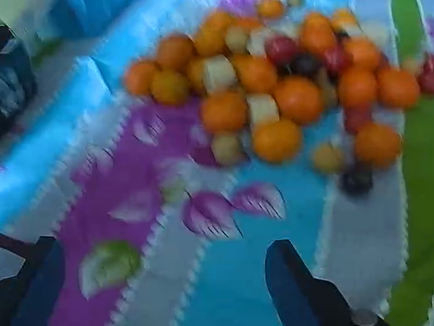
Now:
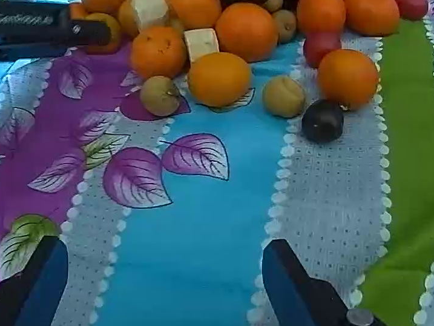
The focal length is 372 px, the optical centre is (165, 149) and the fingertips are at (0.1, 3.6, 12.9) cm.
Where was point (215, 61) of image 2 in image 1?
[274, 125]
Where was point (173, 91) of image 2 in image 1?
[240, 147]
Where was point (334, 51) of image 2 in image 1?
[367, 123]
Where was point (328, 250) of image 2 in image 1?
[360, 277]
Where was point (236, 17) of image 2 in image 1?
[291, 88]
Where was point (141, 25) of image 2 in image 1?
[211, 87]
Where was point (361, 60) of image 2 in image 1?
[388, 131]
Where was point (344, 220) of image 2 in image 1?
[372, 254]
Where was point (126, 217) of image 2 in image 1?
[204, 246]
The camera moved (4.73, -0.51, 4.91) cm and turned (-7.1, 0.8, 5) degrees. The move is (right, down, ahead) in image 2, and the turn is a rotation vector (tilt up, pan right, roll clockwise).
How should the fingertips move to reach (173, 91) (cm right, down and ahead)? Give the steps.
Same point in image 1: (240, 147)
Lens distortion: small
Without the rotation = (240, 147) rotated by (7.1, -0.8, -5) degrees = (233, 94)
Disparity in x = 233 − 173 = 60 px
Pixels from centre = 233 − 165 = 68 px
Depth = (focal length × move right − pixels from centre × move ahead) / disparity = (372 × 4.73 − 68 × 4.91) / 60 = (1759.56 − 333.88) / 60 = 1425.68 / 60 = 23.8 cm
Right of the camera = (x − centre x) × depth / focal length = (173 − 165) × 23.8 / 372 = 0.5 cm
Down from the camera = (y − centre y) × depth / focal length = (91 − 149) × 23.8 / 372 = -3.7 cm
From the fingertips = (right, down, depth) − fingertips = (0.5, -3.7, 23.8) − (0.1, 3.6, 12.9) = (0.4, -7.3, 10.9) cm
If I closed now, would that point be between the fingertips? no
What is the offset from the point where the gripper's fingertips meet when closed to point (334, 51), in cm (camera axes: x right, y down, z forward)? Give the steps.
Same point in image 1: (367, 123)
Lens distortion: too large to triangulate
Depth by eye ≈ 20.2 cm
Right of the camera ≈ 10.2 cm
Down from the camera ≈ -5.9 cm
From the fingertips = (right, down, depth) − fingertips = (10.2, -5.9, 20.2) − (0.1, 3.6, 12.9) = (10.1, -9.5, 7.3) cm
If I closed now, would that point be between the fingertips? no
